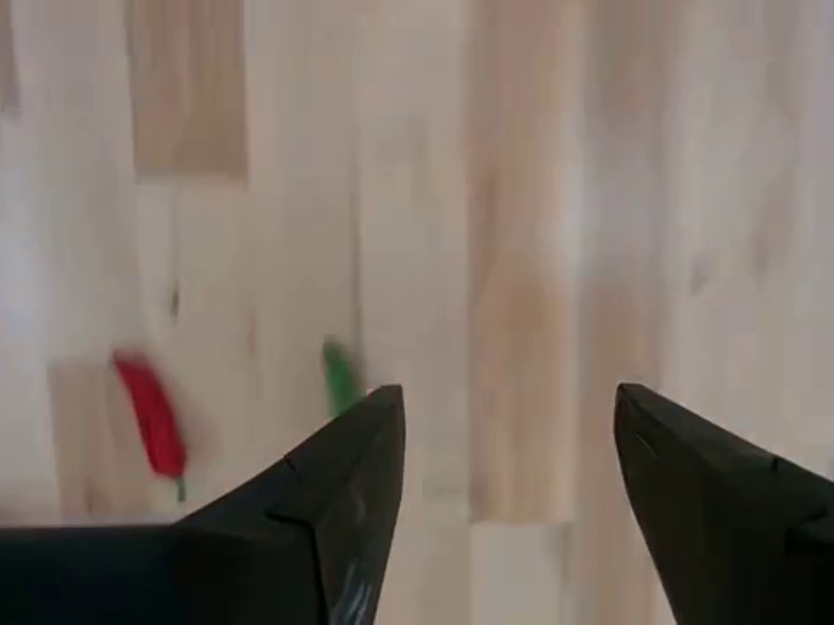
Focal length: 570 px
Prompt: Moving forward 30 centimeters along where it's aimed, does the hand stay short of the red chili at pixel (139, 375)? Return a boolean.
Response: false

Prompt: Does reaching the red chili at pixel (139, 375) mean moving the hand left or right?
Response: left

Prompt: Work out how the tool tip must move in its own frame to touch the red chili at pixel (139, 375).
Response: left: 14.0 centimeters, then down: 4.7 centimeters, then forward: 10.9 centimeters

